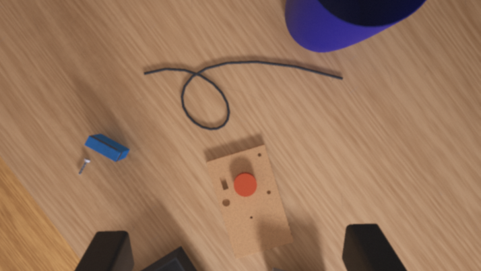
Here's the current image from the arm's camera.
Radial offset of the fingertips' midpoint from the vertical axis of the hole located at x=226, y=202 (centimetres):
9.7 centimetres
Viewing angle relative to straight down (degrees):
5°
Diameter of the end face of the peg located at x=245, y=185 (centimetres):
3.6 centimetres
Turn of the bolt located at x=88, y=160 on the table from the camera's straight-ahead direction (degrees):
30°
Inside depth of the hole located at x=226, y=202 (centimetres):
0.5 centimetres
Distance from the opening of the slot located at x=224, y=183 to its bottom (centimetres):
0.6 centimetres
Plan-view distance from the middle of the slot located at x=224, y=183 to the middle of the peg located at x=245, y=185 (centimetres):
3.3 centimetres
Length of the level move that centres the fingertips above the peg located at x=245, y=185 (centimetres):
6.4 centimetres
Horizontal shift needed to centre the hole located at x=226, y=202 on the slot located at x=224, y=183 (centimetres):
3.1 centimetres
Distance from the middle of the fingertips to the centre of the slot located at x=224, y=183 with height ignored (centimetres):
6.8 centimetres
